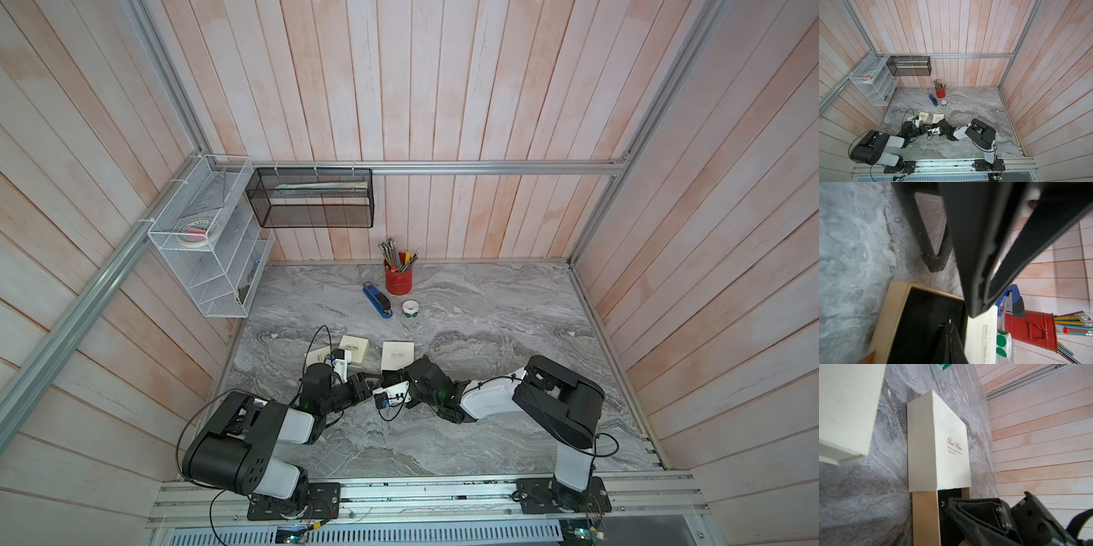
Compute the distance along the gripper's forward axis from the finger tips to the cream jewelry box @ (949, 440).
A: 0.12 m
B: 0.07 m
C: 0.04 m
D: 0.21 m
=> B
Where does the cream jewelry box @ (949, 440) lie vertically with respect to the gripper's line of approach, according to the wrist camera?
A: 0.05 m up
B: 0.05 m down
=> A
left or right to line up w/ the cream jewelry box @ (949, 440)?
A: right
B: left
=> A
